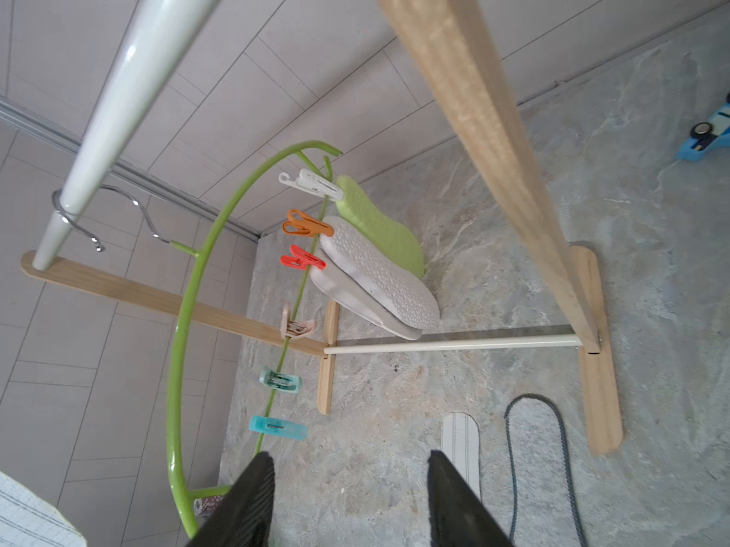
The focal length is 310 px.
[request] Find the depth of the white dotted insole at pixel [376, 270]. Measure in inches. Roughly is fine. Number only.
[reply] 16
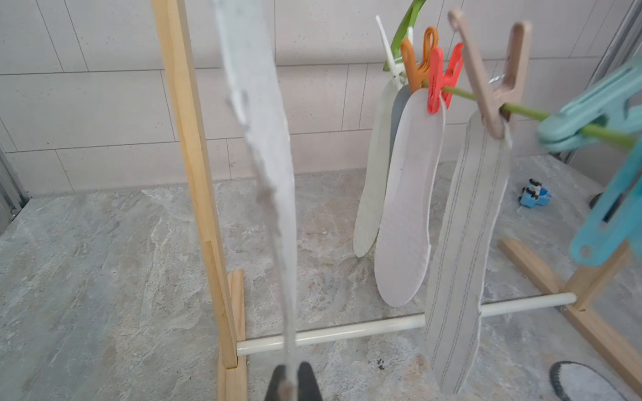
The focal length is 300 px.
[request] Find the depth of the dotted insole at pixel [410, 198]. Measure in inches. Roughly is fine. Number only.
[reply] 12
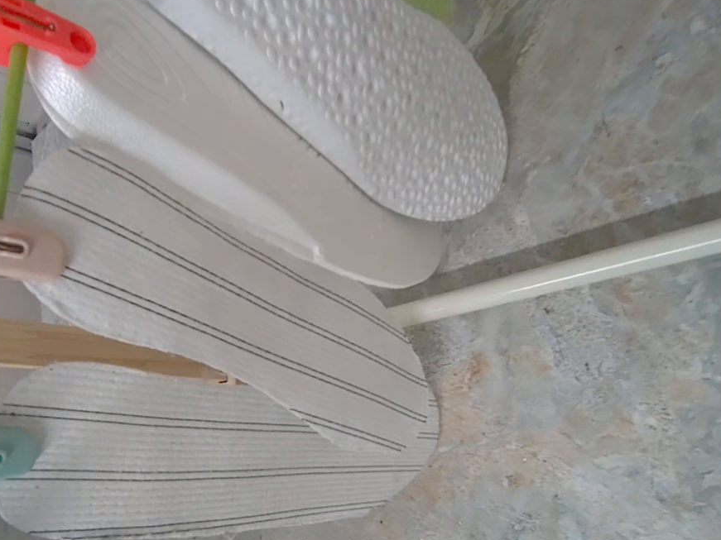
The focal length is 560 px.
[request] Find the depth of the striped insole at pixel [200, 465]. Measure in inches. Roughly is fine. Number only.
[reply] 8
